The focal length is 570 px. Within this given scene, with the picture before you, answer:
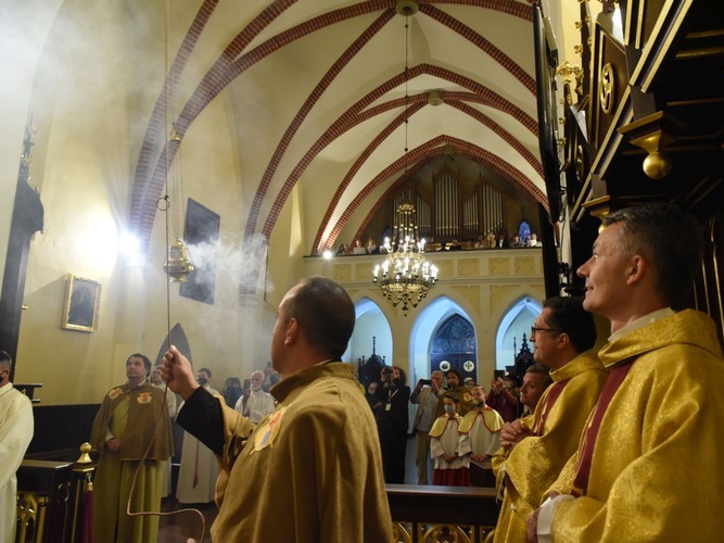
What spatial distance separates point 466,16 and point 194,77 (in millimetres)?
4933

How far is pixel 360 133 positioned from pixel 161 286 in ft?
22.3

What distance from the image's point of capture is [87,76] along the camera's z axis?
811 centimetres

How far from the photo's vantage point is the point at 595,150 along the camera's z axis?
7.75 feet

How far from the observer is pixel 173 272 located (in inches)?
285

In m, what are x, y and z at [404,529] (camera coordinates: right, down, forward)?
(0.22, 1.33, 2.93)

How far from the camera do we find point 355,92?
1217cm

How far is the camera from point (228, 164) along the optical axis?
1177cm

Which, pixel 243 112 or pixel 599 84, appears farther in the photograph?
pixel 243 112

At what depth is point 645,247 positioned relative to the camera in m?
1.30

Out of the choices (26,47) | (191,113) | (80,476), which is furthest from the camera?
(191,113)

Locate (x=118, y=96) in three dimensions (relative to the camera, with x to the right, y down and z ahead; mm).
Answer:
(-3662, -2644, 8722)

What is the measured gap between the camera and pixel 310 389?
1530mm

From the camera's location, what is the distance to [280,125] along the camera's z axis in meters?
11.7

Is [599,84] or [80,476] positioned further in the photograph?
[80,476]

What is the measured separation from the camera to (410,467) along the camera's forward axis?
999 cm

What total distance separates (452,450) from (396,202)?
11.5 metres

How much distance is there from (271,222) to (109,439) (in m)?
8.17

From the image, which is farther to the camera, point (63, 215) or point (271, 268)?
point (271, 268)

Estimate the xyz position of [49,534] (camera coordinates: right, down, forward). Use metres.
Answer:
(-2.04, 1.72, 3.79)

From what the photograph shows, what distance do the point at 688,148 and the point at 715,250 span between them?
0.49 m

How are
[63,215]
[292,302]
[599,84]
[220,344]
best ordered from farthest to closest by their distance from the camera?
[220,344]
[63,215]
[599,84]
[292,302]

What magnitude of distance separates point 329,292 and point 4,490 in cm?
332
